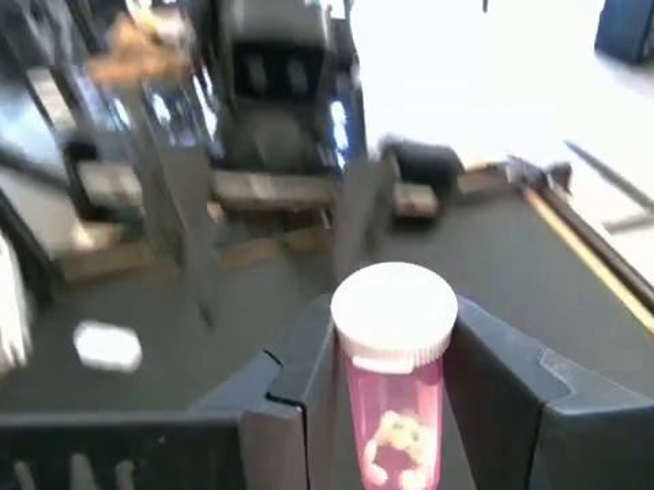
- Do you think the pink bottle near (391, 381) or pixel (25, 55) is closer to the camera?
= pink bottle near (391, 381)
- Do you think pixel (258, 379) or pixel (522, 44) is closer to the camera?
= pixel (258, 379)
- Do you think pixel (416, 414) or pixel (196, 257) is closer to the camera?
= pixel (416, 414)
